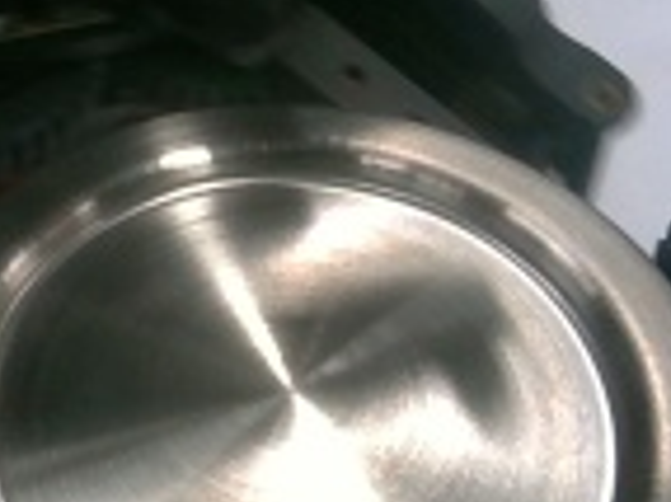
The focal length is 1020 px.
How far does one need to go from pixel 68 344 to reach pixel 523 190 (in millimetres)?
41

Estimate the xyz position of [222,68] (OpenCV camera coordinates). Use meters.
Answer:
(-0.015, -0.023, 0.129)

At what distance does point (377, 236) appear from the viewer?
0.086 meters

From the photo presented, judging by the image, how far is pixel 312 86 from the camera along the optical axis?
12.9 centimetres

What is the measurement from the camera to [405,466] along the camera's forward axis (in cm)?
7.7

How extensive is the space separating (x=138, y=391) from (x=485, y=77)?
0.254ft

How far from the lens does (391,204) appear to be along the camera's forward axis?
0.088 m

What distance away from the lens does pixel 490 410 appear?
8.0 cm

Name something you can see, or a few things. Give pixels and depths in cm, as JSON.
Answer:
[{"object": "lid", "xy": [302, 429], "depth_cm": 7.8}]

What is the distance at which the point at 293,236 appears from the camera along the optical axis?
0.086 metres

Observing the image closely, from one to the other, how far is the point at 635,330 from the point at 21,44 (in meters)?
0.077

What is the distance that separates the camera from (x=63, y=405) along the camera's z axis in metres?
0.076

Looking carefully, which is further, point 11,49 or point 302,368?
point 11,49

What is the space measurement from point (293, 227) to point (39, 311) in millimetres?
22

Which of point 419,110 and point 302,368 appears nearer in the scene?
point 302,368

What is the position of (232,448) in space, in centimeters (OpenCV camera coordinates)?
(-0.8, 1.5, 7.6)

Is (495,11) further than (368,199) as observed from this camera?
Yes

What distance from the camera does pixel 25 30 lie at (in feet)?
0.388
